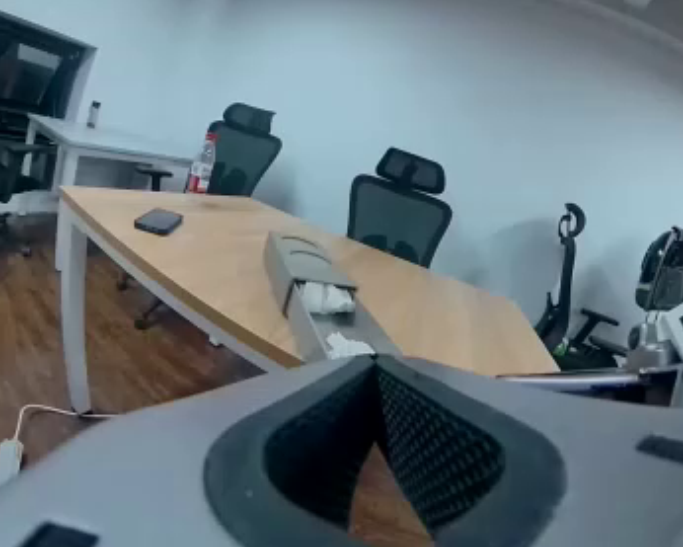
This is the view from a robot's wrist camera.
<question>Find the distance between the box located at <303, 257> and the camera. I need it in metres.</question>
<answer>0.57 m</answer>
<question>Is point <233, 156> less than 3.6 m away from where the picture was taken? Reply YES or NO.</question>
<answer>YES</answer>
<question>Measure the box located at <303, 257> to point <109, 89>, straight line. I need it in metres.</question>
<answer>2.67 m</answer>
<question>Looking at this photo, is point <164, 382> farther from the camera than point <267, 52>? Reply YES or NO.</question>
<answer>NO</answer>
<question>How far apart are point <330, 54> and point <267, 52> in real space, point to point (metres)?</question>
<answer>0.57 m</answer>
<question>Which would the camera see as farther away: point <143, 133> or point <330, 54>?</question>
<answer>point <143, 133></answer>
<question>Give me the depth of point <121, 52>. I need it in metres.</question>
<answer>1.73 m</answer>
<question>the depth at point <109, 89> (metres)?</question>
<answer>1.84 m</answer>
